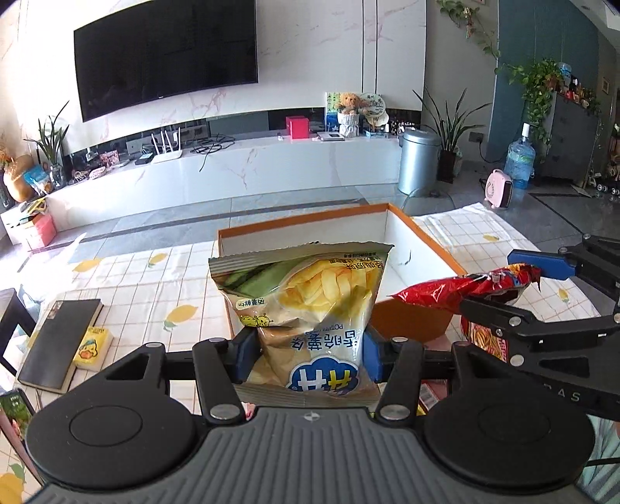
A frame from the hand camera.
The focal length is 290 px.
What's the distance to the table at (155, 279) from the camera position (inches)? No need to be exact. Around 19 in.
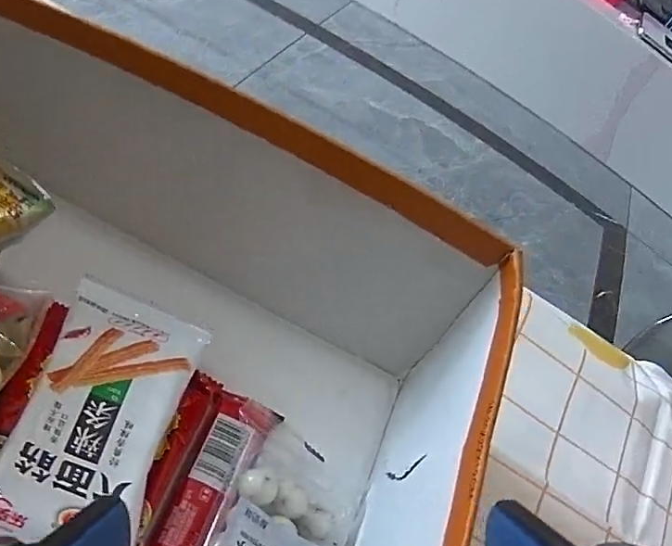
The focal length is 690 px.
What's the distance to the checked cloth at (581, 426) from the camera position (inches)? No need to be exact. Around 15 in.
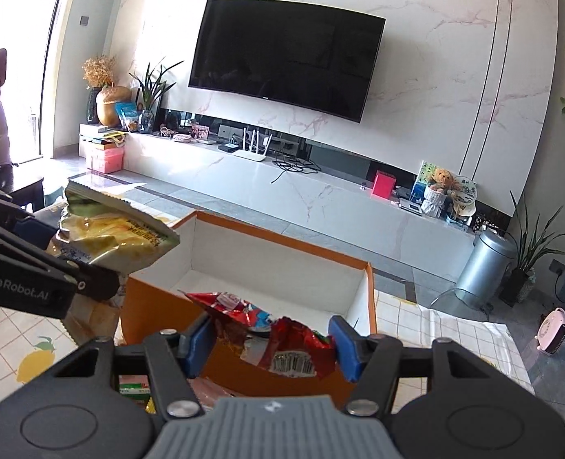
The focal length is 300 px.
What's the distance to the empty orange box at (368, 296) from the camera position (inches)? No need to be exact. Around 16 in.
